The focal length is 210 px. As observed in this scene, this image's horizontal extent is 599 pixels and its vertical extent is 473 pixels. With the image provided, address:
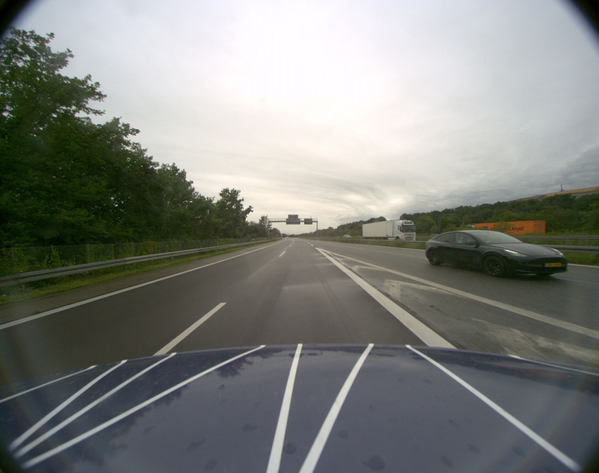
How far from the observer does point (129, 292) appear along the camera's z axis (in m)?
7.24

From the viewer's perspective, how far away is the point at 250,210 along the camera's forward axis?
4388 cm

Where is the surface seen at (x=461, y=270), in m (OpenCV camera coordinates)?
(6.64, 1.29, 8.69)

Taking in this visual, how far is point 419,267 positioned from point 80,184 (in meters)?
18.3

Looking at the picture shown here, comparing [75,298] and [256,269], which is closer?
[75,298]

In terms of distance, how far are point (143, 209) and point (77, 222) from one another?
6.28 m

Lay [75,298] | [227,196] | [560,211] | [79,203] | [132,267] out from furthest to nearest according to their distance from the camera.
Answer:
[560,211], [227,196], [79,203], [132,267], [75,298]

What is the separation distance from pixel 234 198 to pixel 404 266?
1562 inches

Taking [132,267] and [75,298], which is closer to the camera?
[75,298]

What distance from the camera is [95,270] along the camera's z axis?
8.93m

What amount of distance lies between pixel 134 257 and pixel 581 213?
4362 inches

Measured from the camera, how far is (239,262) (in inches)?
562

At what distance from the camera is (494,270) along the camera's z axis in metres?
8.51

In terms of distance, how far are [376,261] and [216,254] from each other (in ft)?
51.7

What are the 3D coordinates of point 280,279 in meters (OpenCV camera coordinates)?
(-0.80, 1.63, 8.33)

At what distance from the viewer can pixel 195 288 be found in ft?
24.1

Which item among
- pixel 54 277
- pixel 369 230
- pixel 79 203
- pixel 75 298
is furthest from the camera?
pixel 369 230

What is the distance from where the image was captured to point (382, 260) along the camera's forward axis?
12308 mm

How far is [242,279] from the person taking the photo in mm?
8659

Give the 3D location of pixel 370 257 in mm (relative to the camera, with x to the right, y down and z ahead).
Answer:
(4721, 1250, 14300)

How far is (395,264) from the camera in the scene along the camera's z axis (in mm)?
10683

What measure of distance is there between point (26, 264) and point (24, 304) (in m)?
3.48

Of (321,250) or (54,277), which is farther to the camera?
(321,250)
